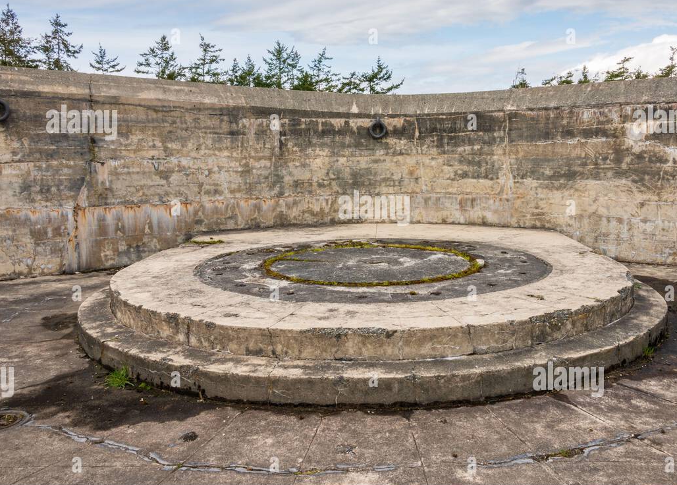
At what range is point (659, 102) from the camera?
8.13 metres

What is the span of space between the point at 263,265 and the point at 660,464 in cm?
491

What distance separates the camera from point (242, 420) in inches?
143

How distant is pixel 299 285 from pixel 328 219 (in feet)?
16.4

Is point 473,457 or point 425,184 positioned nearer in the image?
point 473,457

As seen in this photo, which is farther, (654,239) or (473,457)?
(654,239)

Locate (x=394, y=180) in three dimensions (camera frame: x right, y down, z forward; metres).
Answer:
(1.16, -1.26, 10.45)

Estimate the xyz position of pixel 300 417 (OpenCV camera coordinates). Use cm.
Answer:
(-26, 122, 363)

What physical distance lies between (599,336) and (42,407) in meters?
4.55

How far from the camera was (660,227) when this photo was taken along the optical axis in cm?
830

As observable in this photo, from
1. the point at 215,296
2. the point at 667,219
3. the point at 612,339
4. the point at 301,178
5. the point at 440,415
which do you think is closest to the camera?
the point at 440,415

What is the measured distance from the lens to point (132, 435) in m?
3.48

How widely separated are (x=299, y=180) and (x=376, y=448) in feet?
25.0

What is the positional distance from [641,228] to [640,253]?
0.42 meters

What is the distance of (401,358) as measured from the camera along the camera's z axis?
13.1 ft

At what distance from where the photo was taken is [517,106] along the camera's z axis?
9.43 metres

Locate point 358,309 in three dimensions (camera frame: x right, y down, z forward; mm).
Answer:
(182, 591, 4545)

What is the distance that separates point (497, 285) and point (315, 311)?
2082mm

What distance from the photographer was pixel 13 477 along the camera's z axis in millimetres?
3051

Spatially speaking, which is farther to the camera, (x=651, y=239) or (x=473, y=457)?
(x=651, y=239)

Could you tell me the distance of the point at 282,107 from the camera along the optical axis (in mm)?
10067

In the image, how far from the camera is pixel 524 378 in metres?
3.83

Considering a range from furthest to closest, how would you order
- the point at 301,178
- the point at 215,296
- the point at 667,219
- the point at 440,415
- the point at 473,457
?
the point at 301,178, the point at 667,219, the point at 215,296, the point at 440,415, the point at 473,457
